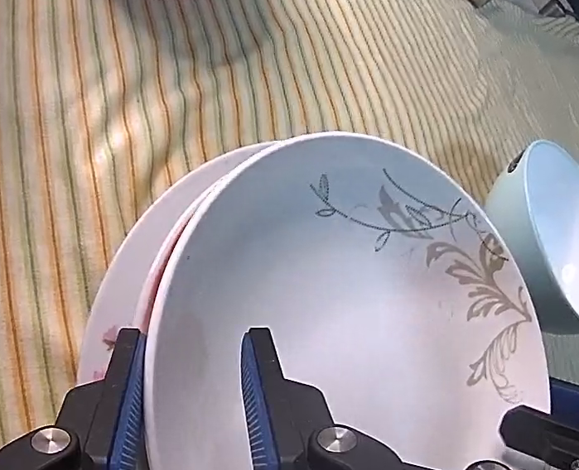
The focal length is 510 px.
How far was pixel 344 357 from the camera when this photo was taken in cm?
18.9

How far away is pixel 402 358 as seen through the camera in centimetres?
20.5

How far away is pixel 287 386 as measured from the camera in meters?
0.101

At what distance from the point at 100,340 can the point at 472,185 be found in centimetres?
24.5

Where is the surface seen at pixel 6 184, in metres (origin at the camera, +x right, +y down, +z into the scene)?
(-0.098, -0.017, 0.158)

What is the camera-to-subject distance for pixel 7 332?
0.143 metres

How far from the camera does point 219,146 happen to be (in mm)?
213

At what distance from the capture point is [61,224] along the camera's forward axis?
0.163 m

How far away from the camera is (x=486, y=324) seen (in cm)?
21.2

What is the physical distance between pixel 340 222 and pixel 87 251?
3.63 inches

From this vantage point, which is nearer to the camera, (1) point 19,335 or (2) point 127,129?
(1) point 19,335

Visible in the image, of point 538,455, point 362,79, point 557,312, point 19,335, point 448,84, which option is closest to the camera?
point 19,335

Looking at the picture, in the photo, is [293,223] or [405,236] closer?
[293,223]

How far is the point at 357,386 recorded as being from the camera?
0.189m

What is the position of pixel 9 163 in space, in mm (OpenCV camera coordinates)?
(-99, -25, 160)

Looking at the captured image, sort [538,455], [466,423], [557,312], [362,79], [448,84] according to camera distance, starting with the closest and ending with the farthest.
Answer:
[538,455], [466,423], [557,312], [362,79], [448,84]

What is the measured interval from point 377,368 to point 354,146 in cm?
8.7

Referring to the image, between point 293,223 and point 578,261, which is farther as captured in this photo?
point 578,261

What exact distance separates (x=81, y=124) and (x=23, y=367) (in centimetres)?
9.3

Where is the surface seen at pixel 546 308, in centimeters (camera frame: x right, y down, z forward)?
(13.0, 3.7, 23.1)

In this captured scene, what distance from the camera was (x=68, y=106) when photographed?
178 mm

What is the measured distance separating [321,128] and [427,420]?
5.69 inches

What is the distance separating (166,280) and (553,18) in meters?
0.609
